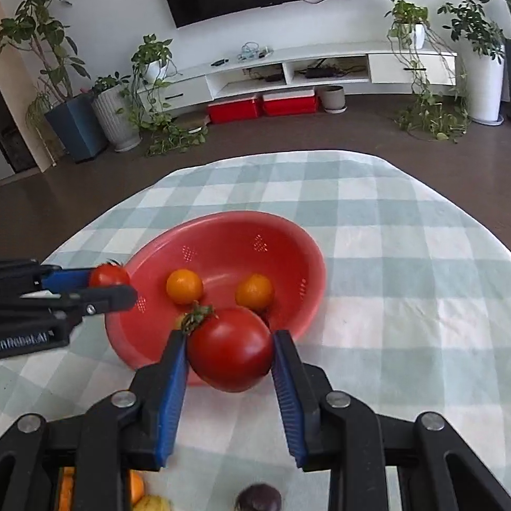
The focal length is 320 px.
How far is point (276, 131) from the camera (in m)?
1.766
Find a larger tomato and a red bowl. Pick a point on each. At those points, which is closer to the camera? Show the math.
Larger tomato: pixel (231, 349), depth ≈ 10.3 cm
Red bowl: pixel (234, 244), depth ≈ 33.8 cm
Compare the depths: 10.3 < 33.8
Closer: larger tomato
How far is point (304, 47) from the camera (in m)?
1.699
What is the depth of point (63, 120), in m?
2.089
